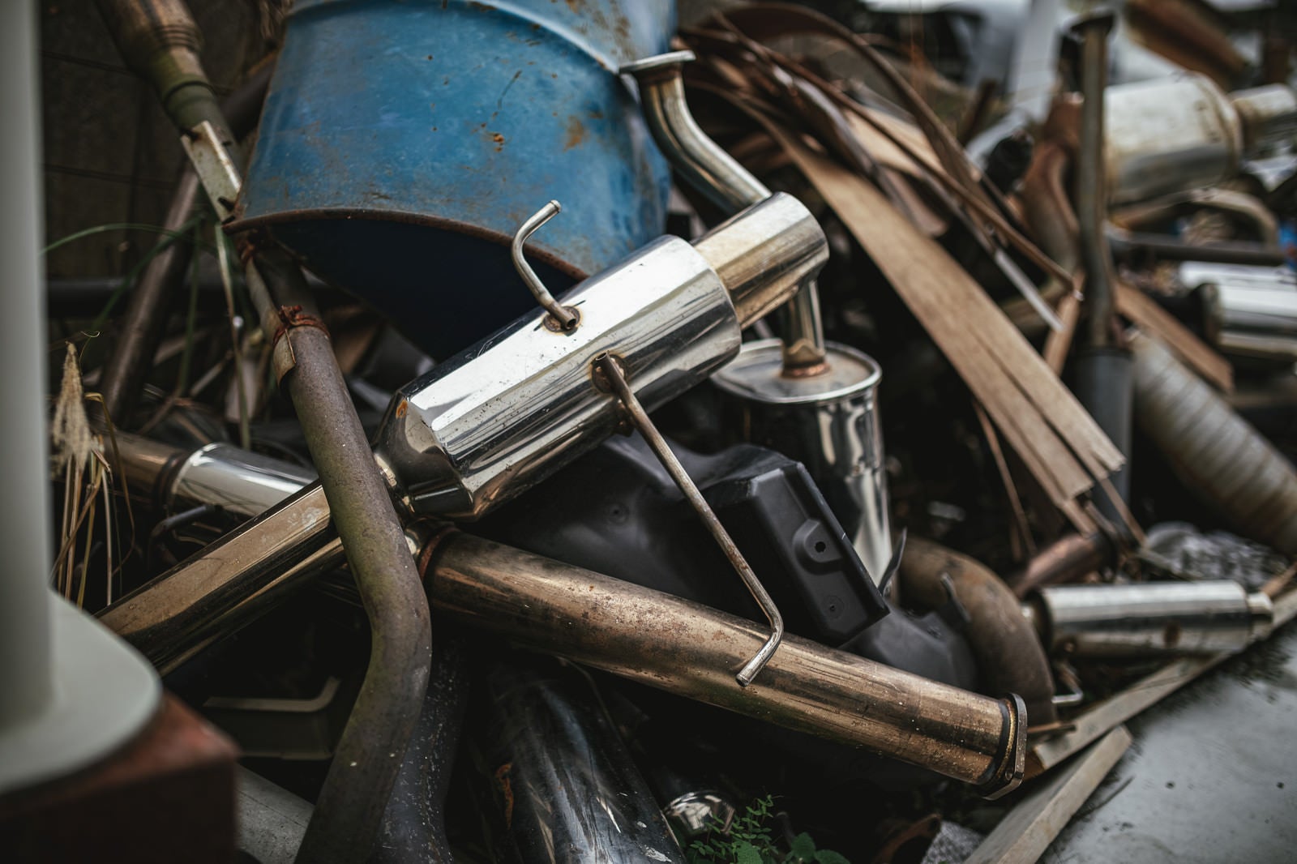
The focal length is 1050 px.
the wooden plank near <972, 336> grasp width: 75 mm
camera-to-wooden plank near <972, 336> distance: 1127 mm
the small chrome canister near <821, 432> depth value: 906 mm
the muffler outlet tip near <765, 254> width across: 90 mm
